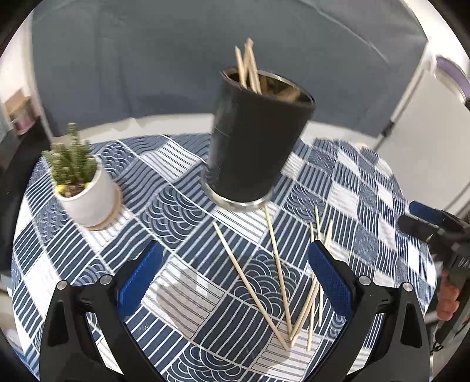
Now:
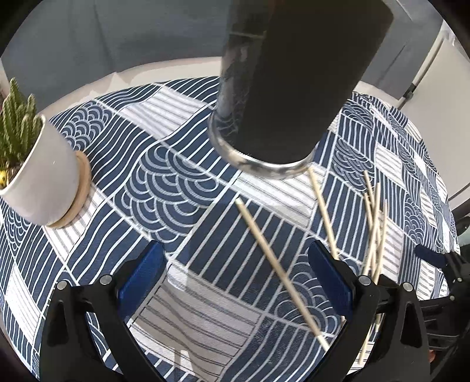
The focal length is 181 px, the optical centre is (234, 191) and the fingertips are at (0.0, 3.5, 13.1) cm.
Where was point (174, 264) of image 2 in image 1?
[175, 255]
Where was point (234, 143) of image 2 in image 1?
[215, 189]
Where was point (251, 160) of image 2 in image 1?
[224, 199]
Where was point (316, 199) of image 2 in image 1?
[268, 226]
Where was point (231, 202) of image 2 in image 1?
[210, 224]
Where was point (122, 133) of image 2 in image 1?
[142, 173]
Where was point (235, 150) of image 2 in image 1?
[215, 193]
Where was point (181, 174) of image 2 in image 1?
[182, 205]
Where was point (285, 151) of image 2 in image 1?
[247, 194]
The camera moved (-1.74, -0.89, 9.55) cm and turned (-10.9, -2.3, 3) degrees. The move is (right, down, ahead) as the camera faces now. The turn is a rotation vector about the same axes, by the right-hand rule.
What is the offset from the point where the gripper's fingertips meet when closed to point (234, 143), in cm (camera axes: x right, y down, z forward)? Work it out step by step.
Match in image 1: (215, 189)
Lens distortion: small
With the camera's turn undone = (215, 189) rotated by (10.9, 2.3, -3) degrees = (221, 155)
Shift in x = 221 − 234 = -13 px
Pixels from centre = 221 − 234 = -13 px
Depth = (focal length × move right − pixels from centre × move ahead) / shift = (181 × (-1.74) − (-13) × 9.55) / (-13) = (-314.94 − (-124.15)) / (-13) = -190.79 / (-13) = 14.7 cm
Right of the camera = (x − centre x) × depth / focal length = (234 − 234) × 14.7 / 181 = 0.0 cm
Down from the camera = (y − centre y) × depth / focal length = (143 − 191) × 14.7 / 181 = -3.9 cm
From the fingertips = (right, down, depth) − fingertips = (0.0, -3.9, 14.7) − (0.0, 3.5, 13.1) = (0.0, -7.4, 1.6) cm
Between the fingers? no
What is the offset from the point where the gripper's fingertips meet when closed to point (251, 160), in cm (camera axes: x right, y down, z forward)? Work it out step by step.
Match in image 1: (224, 199)
Lens distortion: small
With the camera's turn undone = (224, 199) rotated by (10.9, 2.3, -3) degrees = (231, 165)
Shift in x = 231 − 251 = -20 px
Pixels from centre = 231 − 234 = -3 px
Depth = (focal length × move right − pixels from centre × move ahead) / shift = (181 × (-1.74) − (-3) × 9.55) / (-20) = (-314.94 − (-28.65)) / (-20) = -286.29 / (-20) = 14.3 cm
Right of the camera = (x − centre x) × depth / focal length = (251 − 234) × 14.3 / 181 = 1.3 cm
Down from the camera = (y − centre y) × depth / focal length = (160 − 191) × 14.3 / 181 = -2.4 cm
From the fingertips = (right, down, depth) − fingertips = (1.3, -2.4, 14.3) − (0.0, 3.5, 13.1) = (1.3, -5.9, 1.2) cm
Between the fingers? no
